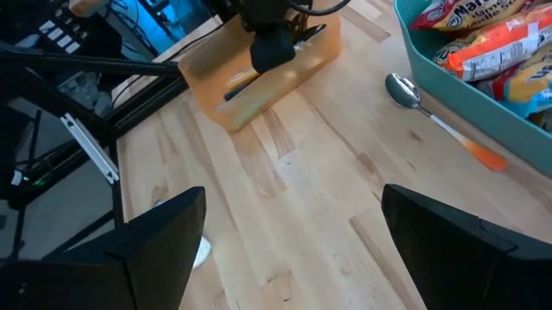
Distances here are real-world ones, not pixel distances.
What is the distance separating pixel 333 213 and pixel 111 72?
1.494 ft

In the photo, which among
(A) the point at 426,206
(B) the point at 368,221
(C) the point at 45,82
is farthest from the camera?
(C) the point at 45,82

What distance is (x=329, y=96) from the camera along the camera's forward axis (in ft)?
1.408

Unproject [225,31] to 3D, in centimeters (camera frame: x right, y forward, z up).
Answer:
(-9.2, 51.9, 22.7)

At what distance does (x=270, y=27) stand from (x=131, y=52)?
1.443m

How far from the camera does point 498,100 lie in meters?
0.280

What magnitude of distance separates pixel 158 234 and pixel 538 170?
360 millimetres

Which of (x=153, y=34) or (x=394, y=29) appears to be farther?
(x=153, y=34)

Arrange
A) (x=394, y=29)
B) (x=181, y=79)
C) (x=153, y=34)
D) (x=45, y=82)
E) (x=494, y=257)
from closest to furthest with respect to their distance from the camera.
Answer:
(x=494, y=257) → (x=394, y=29) → (x=45, y=82) → (x=181, y=79) → (x=153, y=34)

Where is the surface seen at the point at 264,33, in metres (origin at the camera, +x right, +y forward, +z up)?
(-0.015, 0.390, 0.168)

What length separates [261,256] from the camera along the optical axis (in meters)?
0.353

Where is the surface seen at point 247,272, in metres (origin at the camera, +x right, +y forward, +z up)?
(-0.035, 0.350, -0.149)

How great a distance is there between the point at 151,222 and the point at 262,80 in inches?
15.05

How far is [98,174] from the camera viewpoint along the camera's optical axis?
1.875 ft

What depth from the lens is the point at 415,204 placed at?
0.305 ft

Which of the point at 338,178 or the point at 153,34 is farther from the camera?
the point at 153,34

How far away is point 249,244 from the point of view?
367mm

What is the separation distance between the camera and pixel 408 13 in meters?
0.328

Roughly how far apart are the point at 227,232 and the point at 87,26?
157.1 cm

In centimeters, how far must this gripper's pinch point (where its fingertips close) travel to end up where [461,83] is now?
25.8

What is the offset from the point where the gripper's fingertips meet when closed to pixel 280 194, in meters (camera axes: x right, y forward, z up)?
(-0.003, 0.275, -0.037)

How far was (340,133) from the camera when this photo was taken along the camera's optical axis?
0.391m

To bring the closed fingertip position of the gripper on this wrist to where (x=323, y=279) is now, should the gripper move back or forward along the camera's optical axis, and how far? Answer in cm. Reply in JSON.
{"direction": "forward", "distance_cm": 20.3}

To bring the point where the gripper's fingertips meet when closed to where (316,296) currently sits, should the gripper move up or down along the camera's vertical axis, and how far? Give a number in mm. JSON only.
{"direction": "down", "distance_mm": 138}

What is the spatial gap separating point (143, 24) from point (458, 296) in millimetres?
1786

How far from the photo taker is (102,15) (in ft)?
4.451

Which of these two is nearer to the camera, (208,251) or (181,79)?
(208,251)
